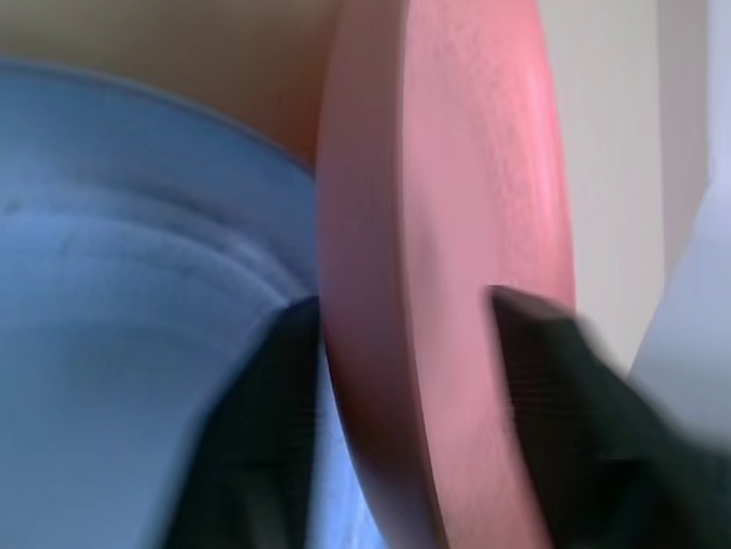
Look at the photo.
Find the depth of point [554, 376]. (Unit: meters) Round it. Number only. 0.07
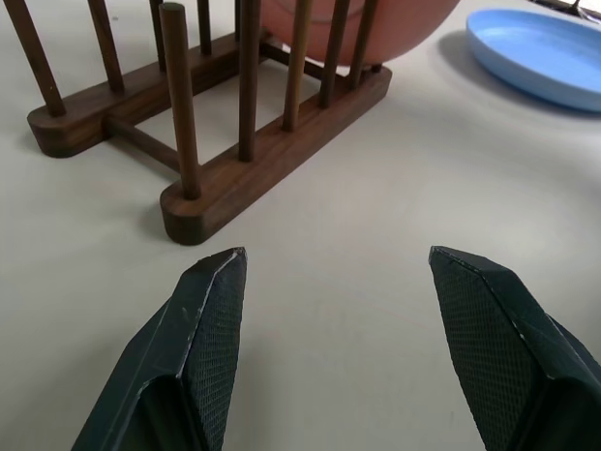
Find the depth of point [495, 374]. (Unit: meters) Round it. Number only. 0.07
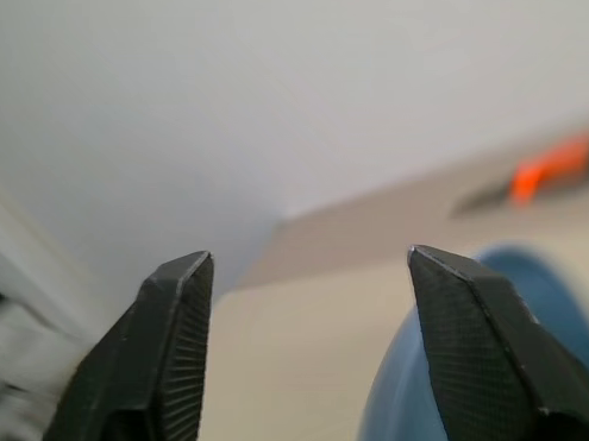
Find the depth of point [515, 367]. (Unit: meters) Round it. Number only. 0.06
